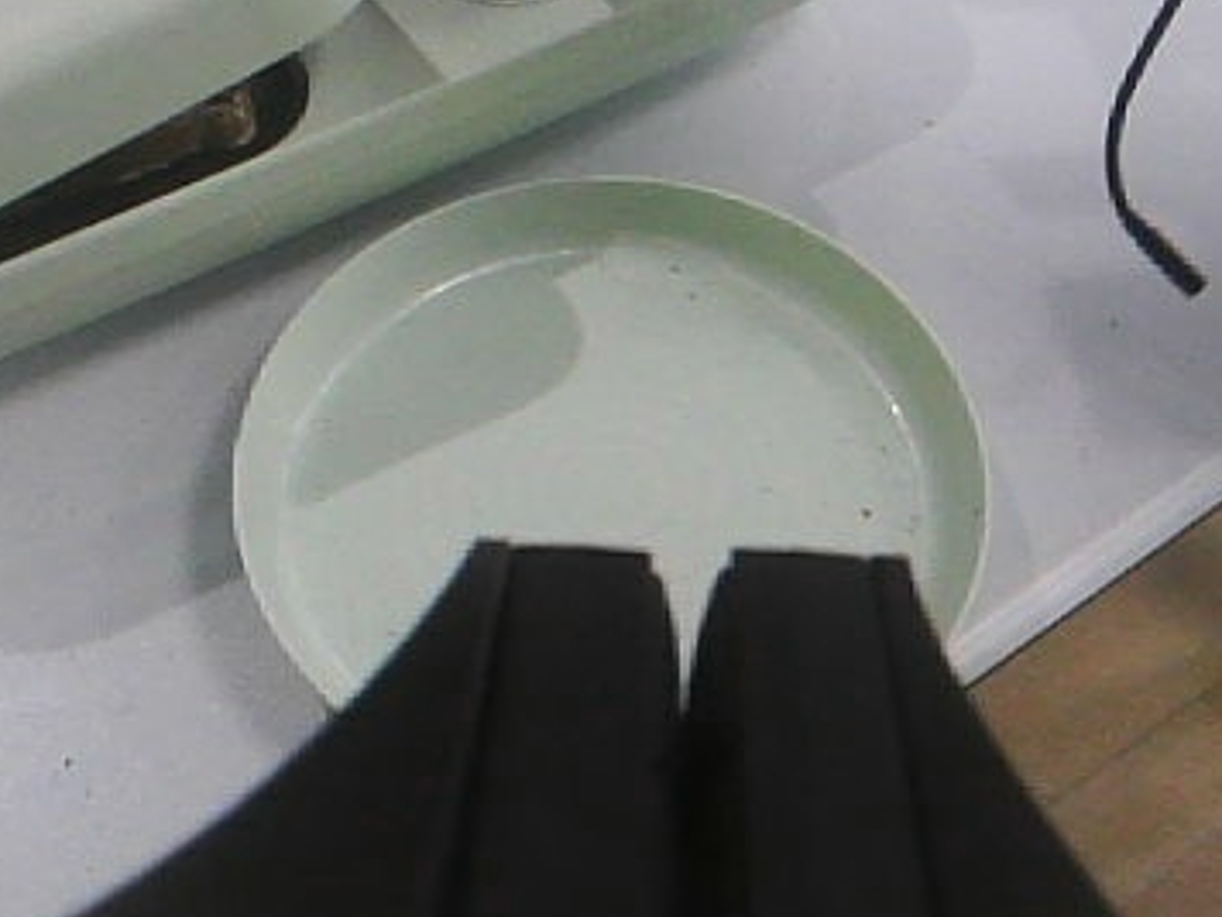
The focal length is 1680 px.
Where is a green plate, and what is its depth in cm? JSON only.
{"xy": [657, 365], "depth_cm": 45.5}
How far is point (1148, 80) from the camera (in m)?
0.55
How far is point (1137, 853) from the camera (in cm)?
119.4
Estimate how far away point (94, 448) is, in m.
0.43
